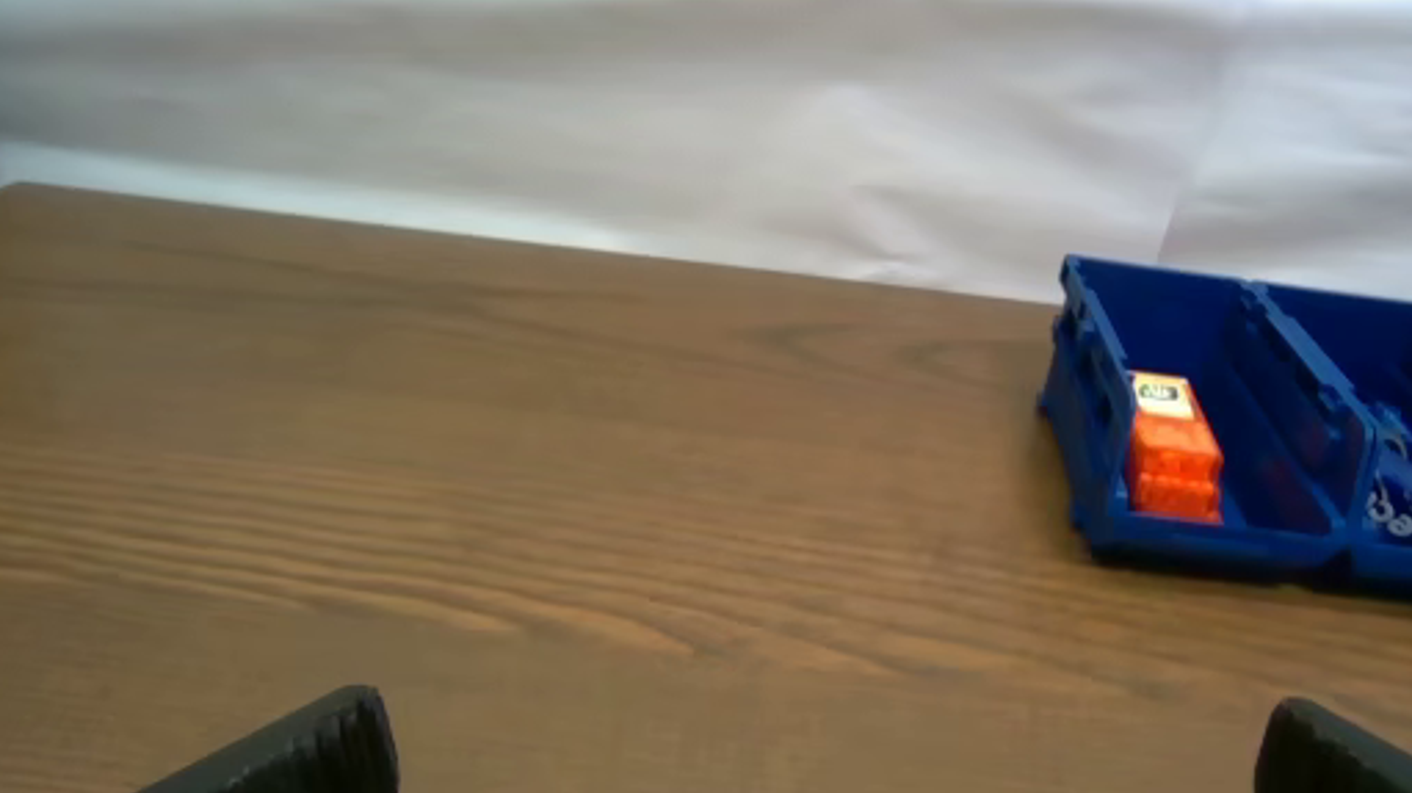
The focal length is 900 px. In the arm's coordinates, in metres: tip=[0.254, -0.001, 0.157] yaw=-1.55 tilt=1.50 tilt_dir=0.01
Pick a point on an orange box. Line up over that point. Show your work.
Orange box: at (1172, 448)
Where the gripper would land: below the image
Offset right in the image: about 0.160 m
Offset up in the image: about 0.276 m
Image right, in the arm's axes = (cos(yaw), sin(yaw)) = (cos(-1.55), sin(-1.55)) = (0.021, -1.000)
Image up, in the arm's axes = (-sin(yaw), cos(yaw)) = (1.000, 0.021)
Move = offset right * image right + offset up * image up = 0.160 * (0.021, -1.000) + 0.276 * (1.000, 0.021) = (0.279, -0.154) m
New position = tip + move = (0.254, -0.001) + (0.279, -0.154) = (0.533, -0.155) m
Distance to move = sqrt(0.279^2 + (-0.154)^2) = 0.319 m
Lined up before the move (within 0.02 m)? 0.319 >= 0.02, so no
